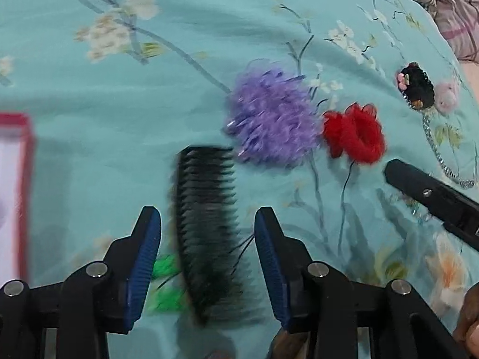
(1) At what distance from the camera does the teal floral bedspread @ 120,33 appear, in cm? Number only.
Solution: 21.7
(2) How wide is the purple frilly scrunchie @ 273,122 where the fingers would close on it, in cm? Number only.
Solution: 7.0
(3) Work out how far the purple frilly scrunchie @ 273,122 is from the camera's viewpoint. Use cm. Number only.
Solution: 20.5
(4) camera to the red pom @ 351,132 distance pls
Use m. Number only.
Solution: 0.216
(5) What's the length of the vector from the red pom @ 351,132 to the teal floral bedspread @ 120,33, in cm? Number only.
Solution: 20.5
